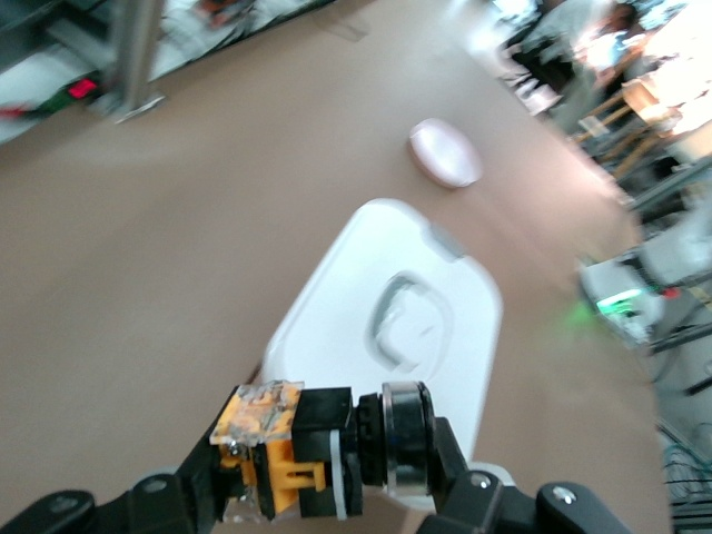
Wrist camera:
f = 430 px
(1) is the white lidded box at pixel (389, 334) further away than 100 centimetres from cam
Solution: no
